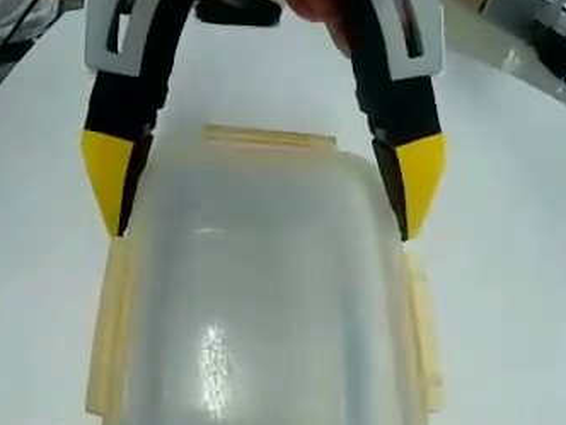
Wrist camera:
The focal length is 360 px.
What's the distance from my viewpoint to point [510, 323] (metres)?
0.217 metres from the camera.
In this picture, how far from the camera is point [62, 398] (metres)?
Roughly 0.141 metres from the viewpoint.
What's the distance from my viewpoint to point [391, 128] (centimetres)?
It's about 12.2 centimetres away.
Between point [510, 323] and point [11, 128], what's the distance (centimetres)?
About 43.3 centimetres, straight-line.
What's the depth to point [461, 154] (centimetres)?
Looks like 31.5 centimetres.
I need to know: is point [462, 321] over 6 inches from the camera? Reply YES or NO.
YES.
